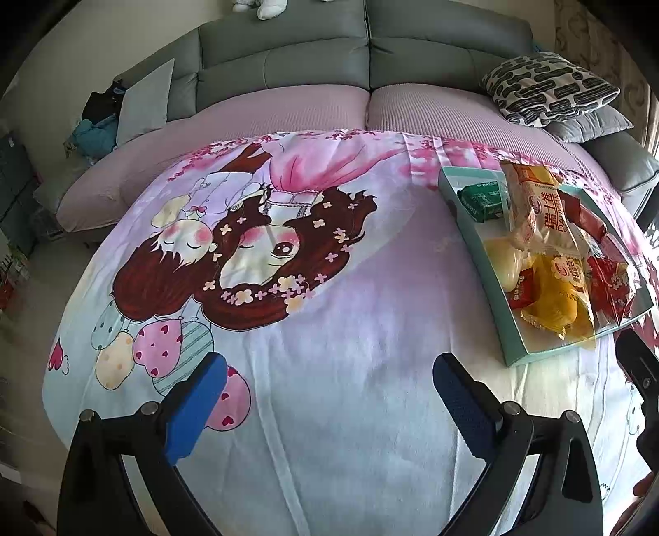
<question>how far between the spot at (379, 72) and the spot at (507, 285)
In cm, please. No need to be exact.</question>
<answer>Around 97cm</answer>
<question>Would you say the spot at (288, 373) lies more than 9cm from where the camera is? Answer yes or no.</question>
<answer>Yes</answer>
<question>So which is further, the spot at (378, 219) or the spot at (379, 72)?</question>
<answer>The spot at (379, 72)</answer>
